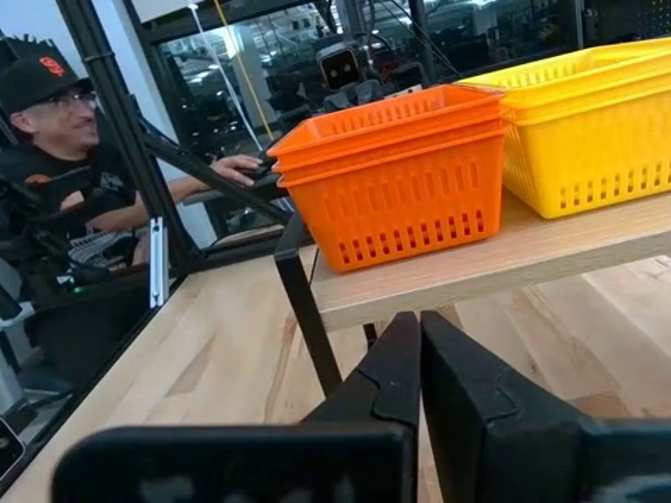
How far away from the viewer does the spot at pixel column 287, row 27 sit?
117.2 inches.
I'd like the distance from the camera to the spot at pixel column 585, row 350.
13.6 inches.
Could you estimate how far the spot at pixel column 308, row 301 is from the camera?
8.3 inches.
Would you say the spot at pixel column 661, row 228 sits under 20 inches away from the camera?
Yes.
